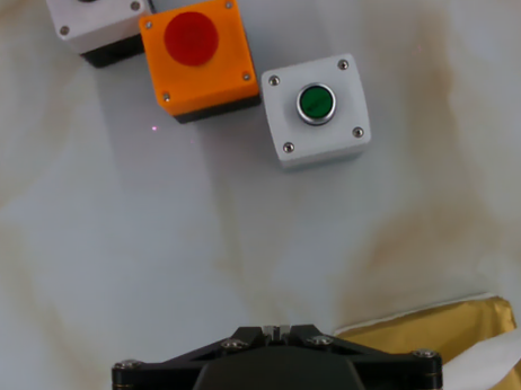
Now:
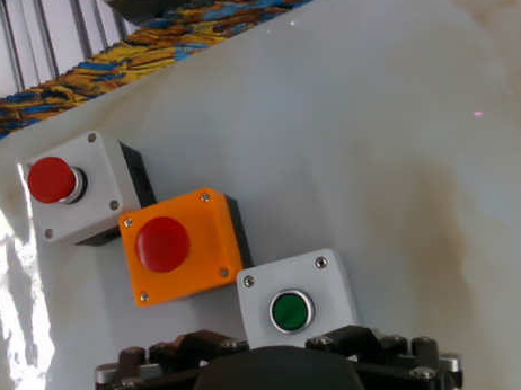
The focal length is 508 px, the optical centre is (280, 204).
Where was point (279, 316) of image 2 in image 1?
[306, 105]
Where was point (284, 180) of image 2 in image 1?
[292, 14]
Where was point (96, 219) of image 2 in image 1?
[116, 19]
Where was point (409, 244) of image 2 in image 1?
[405, 75]
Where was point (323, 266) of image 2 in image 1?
[344, 68]
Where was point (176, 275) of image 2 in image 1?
[200, 76]
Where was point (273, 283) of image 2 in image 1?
[297, 82]
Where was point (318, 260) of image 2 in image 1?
[340, 63]
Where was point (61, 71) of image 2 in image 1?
out of view
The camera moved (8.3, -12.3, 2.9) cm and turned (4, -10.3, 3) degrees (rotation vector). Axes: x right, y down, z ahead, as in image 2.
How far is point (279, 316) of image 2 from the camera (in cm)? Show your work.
Match in image 1: (306, 105)
Lens distortion: small
Corrected for the turn = (306, 105) rotated by (-4, 10.3, -3) degrees = (394, 136)
Parallax in y = 136 - 316 = -180 px
Pixels from centre = 136 - 204 = -68 px
Depth = (focal length · move down - pixels from centre · move ahead) / parallax = (508 · (-12.3) - (-68) · 2.9) / (-180) = (-6248.4 - (-197.2)) / (-180) = -6051.2 / (-180) = 33.6 cm
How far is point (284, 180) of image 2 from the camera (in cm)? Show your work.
Match in image 1: (292, 14)
Lens distortion: small
Corrected for the turn = (292, 14) rotated by (-4, 10.3, -3) degrees = (374, 48)
Parallax in y = 48 - 180 = -132 px
Pixels from centre = 48 - 204 = -156 px
Depth = (focal length · move down - pixels from centre · move ahead) / parallax = (508 · (-12.3) - (-156) · 2.9) / (-132) = (-6248.4 - (-452.4)) / (-132) = -5796 / (-132) = 43.9 cm
